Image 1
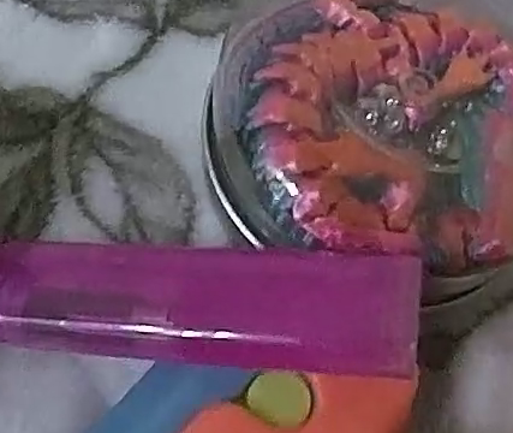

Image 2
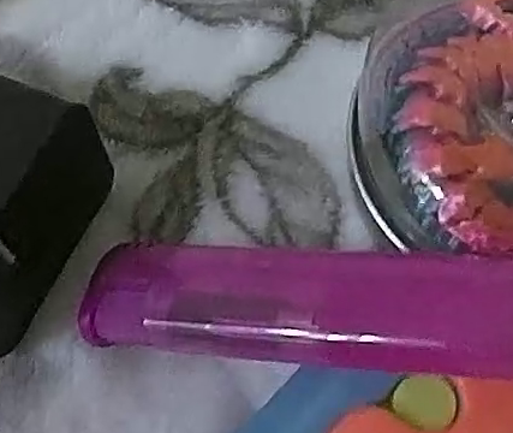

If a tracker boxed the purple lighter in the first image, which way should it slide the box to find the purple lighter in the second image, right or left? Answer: right
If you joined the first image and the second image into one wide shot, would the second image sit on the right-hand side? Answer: no
